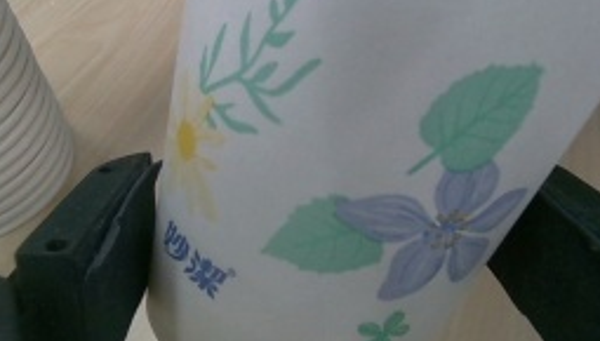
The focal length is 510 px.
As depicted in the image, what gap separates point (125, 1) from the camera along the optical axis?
262 mm

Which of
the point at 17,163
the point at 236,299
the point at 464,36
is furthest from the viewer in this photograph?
the point at 17,163

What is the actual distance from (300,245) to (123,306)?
0.032 metres

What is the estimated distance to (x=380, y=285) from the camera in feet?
0.236

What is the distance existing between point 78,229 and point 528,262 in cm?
7.2

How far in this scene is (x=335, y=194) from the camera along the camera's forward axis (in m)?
0.064

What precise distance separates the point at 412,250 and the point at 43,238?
50 mm

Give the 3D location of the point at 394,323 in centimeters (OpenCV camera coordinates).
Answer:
(1.4, 2.3, 7.7)

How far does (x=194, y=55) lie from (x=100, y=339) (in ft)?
0.140

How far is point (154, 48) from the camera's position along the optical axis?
0.783 feet

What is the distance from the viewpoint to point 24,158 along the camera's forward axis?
0.166 meters

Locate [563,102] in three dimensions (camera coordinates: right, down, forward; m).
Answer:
(0.031, -0.008, 0.062)

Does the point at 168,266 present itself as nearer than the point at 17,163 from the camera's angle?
Yes

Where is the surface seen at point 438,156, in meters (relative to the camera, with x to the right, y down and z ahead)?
(0.016, -0.002, 0.062)

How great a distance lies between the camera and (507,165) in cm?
6.5

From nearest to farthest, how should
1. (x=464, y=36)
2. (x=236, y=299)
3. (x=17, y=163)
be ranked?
(x=464, y=36)
(x=236, y=299)
(x=17, y=163)

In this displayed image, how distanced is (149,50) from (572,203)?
0.669 ft

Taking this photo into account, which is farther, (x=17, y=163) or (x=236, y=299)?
(x=17, y=163)

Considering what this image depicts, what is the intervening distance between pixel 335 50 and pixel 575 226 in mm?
47

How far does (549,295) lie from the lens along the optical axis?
0.275 feet

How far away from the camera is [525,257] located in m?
0.089

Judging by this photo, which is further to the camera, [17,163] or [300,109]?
[17,163]

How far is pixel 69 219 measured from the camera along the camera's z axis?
7.2 cm
